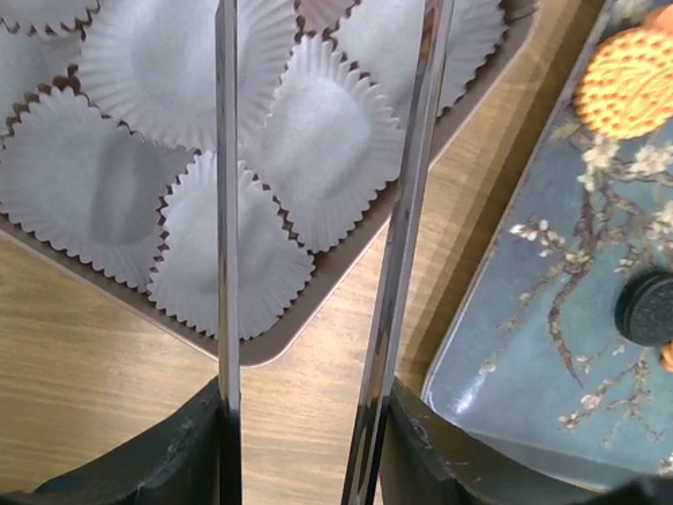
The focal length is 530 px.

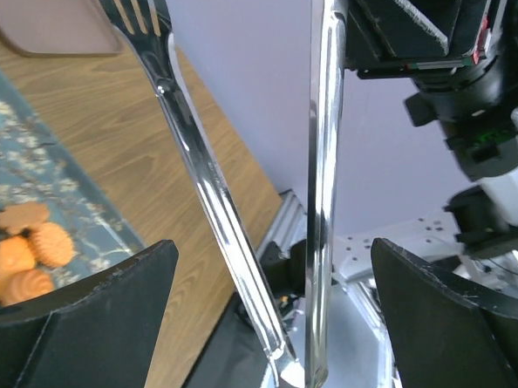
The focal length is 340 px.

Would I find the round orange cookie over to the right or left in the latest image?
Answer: left
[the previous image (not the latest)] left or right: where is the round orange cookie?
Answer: right
